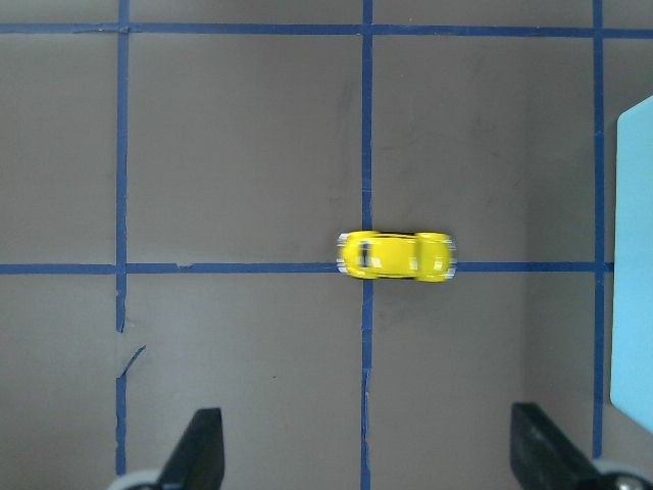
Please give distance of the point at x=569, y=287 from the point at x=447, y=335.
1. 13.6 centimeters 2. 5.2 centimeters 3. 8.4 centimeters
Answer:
1. 13.6 centimeters
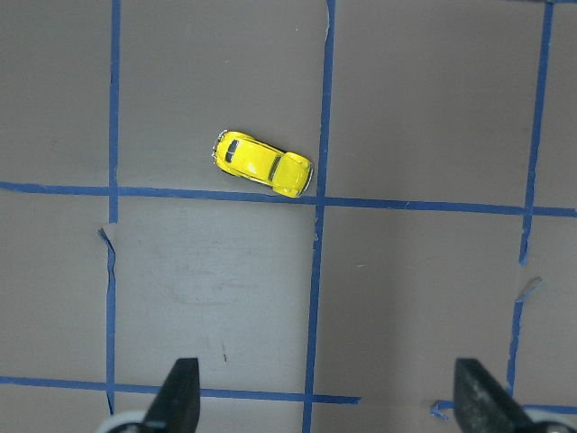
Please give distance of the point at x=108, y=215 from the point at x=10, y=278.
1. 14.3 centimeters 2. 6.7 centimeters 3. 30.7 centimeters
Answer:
1. 14.3 centimeters
